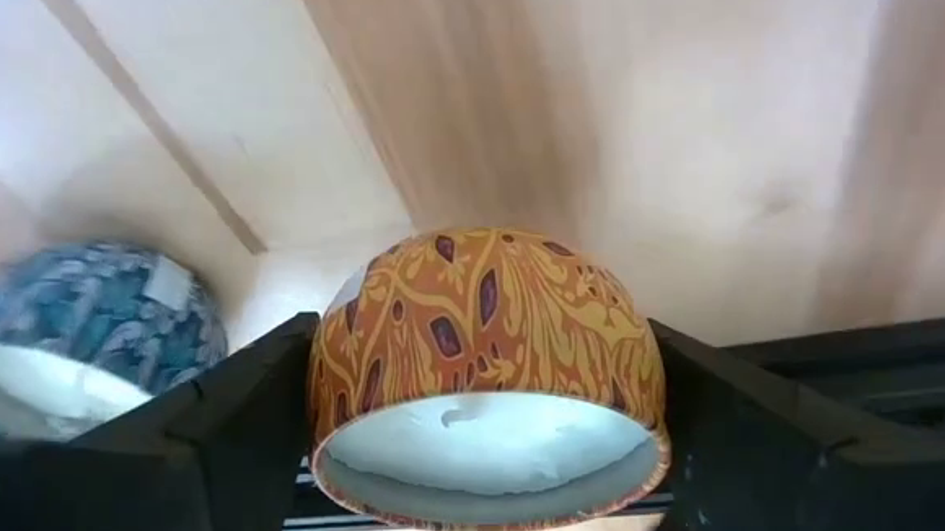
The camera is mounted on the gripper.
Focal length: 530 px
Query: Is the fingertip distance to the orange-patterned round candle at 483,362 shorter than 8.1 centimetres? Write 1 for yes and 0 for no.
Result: 1
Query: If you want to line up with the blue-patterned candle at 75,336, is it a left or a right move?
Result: left
